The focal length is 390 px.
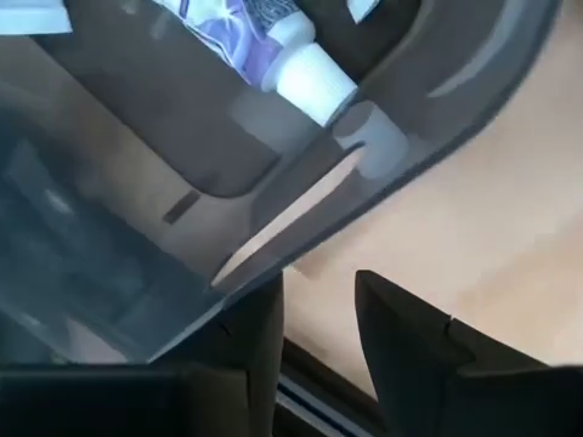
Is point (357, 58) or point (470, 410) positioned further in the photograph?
point (357, 58)

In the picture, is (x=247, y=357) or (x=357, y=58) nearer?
(x=247, y=357)

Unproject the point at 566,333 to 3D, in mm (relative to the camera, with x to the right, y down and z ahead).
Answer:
(102, 43, 146)

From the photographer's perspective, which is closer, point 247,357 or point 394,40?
point 247,357

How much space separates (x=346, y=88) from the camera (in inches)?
4.33

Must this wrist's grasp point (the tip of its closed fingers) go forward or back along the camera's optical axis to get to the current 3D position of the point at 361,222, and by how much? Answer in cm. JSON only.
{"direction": "forward", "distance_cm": 3.7}

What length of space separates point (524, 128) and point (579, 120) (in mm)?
13

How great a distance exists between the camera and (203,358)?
0.199 feet

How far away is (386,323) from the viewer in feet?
0.264

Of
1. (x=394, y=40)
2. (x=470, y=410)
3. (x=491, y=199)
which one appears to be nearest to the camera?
(x=470, y=410)

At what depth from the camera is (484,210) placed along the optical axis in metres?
0.130

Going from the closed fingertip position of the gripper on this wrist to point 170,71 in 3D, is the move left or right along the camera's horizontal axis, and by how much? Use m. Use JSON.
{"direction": "left", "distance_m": 0.047}

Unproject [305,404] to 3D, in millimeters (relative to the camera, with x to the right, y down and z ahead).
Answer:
(7, 91, 191)

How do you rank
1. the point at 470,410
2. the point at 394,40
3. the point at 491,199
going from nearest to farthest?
the point at 470,410 → the point at 394,40 → the point at 491,199

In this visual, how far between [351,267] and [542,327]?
74mm

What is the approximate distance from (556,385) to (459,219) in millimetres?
103

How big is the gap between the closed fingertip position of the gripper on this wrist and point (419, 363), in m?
0.045

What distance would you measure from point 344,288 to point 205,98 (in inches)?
3.64

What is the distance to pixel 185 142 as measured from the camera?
137 millimetres

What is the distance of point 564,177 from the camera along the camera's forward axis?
0.387 ft

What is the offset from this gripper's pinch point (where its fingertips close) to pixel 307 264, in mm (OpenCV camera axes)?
(-2, -1, 55)

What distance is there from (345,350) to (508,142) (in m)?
0.115

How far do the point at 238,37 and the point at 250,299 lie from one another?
69 millimetres

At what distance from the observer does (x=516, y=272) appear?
13.9cm

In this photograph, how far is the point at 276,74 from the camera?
0.108 meters

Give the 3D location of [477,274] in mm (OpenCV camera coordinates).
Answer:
(68, 21, 144)

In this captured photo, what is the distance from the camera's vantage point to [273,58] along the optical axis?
106 millimetres
